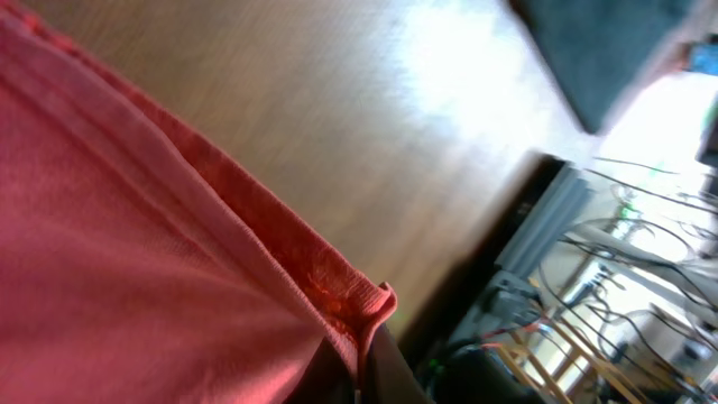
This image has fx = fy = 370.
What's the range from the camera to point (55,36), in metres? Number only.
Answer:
0.144
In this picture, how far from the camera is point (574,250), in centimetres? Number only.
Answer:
203.0
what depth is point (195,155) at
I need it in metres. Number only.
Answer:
0.176
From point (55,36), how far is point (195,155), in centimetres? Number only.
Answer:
6.9
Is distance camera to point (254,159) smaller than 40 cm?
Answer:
Yes.
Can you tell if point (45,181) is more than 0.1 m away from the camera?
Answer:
Yes.
